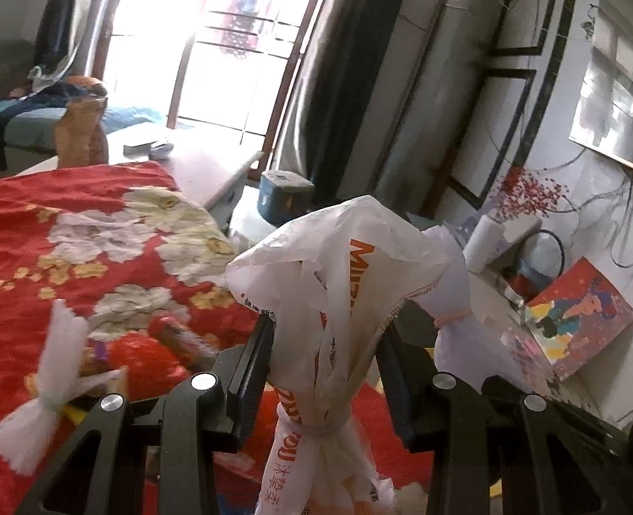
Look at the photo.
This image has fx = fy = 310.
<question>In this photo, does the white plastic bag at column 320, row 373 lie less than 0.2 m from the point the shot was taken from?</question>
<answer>yes</answer>
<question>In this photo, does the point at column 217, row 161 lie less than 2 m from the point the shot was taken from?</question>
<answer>yes</answer>
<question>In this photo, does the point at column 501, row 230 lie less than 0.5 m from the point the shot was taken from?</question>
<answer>no</answer>
